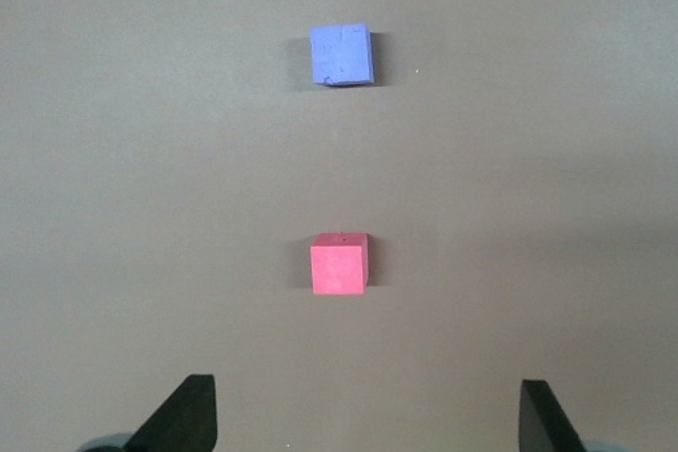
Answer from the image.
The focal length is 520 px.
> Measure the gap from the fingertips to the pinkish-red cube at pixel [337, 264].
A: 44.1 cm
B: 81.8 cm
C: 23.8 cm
A
